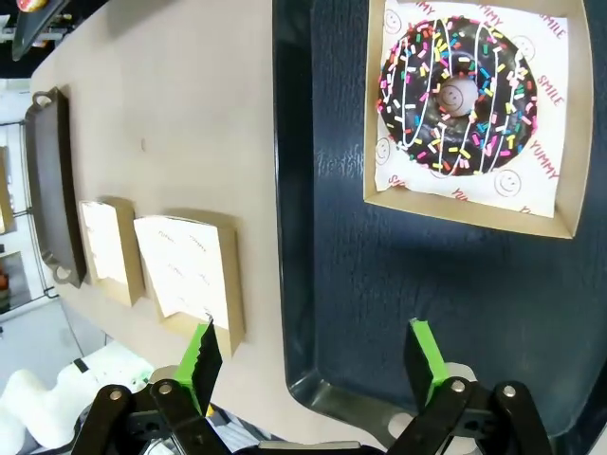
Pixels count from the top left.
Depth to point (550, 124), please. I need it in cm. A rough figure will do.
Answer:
Approx. 16 centimetres.
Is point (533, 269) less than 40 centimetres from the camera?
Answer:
Yes.
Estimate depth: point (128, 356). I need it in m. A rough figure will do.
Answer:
Approx. 0.77 metres.
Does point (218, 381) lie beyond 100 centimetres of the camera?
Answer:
No.
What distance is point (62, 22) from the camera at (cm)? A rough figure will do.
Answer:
Approx. 179 centimetres.
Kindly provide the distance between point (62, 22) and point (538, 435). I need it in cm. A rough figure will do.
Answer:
Approx. 308 centimetres.
